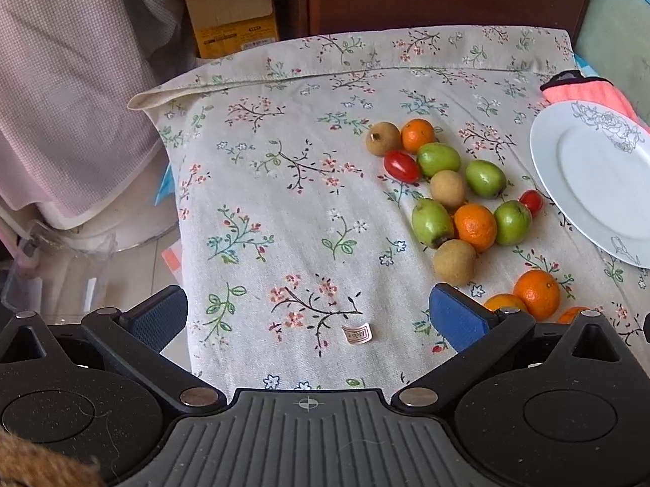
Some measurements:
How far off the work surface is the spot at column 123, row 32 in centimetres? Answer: Its height is 5.4 cm.
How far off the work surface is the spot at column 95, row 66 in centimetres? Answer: It's 2.2 cm up.
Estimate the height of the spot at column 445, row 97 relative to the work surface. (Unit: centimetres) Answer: Its height is 0.0 cm.
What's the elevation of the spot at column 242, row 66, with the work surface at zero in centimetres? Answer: It's 1.7 cm up.
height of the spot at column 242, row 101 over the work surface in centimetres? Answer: It's 0.0 cm up.
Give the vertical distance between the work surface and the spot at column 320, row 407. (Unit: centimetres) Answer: It's 14.7 cm up.
